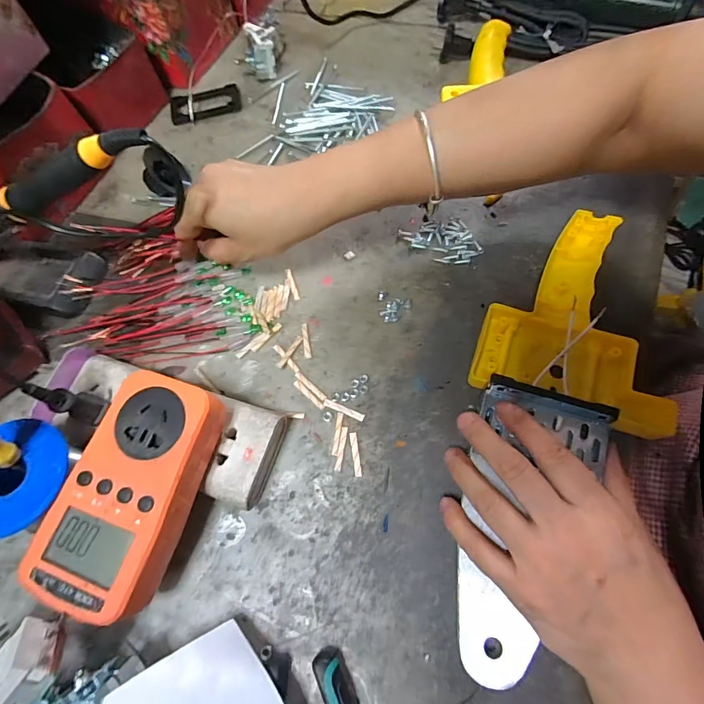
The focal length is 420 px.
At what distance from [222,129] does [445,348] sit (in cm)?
33.9

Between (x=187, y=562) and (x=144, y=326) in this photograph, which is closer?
(x=187, y=562)

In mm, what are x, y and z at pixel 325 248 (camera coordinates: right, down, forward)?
(-24, -91, 369)

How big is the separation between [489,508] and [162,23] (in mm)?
533

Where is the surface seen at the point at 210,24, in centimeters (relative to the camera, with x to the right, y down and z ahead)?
(-16.0, -37.1, 47.6)

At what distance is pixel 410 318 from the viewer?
0.333 m

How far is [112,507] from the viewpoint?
0.229 metres

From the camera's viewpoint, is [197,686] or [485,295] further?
[485,295]

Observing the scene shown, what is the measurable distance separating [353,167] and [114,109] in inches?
12.26

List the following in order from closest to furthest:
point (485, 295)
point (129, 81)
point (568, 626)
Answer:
point (568, 626), point (485, 295), point (129, 81)

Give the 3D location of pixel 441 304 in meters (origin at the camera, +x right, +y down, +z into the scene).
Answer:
(0.072, -0.038, 0.336)

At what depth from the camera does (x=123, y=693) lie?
0.198m

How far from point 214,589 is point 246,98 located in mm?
474

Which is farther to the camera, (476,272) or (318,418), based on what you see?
(476,272)

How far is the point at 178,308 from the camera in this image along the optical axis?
13.53 inches

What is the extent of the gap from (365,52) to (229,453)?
48.2 cm

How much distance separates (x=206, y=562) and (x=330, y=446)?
10.7 cm

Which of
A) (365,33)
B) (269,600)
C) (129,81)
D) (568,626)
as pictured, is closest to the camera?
(568,626)

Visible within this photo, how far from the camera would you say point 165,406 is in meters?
0.246

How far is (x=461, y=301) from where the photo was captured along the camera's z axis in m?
0.335

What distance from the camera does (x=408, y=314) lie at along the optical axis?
0.335 metres

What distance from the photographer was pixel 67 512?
231mm

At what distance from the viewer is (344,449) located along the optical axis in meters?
0.291
